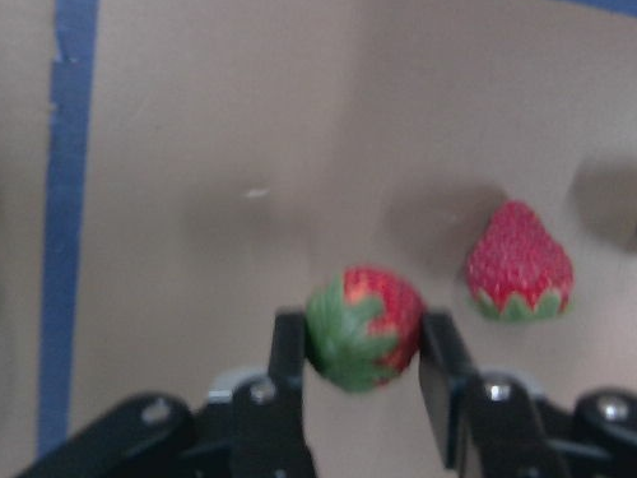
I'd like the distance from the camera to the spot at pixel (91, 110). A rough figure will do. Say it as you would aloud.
one hundred fifty-two millimetres
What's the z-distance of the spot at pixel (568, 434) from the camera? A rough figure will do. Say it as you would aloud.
one hundred ten millimetres
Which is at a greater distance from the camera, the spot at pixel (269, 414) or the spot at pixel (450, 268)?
the spot at pixel (450, 268)
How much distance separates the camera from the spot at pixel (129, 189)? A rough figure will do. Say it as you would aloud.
one hundred sixty-three millimetres
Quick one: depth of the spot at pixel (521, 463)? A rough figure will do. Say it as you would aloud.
eighty-seven millimetres
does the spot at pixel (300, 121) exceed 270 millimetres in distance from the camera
no
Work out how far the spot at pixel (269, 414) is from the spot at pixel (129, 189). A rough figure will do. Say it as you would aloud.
eighty-two millimetres
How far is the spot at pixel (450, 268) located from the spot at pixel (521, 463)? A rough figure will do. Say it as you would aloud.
one hundred seven millimetres
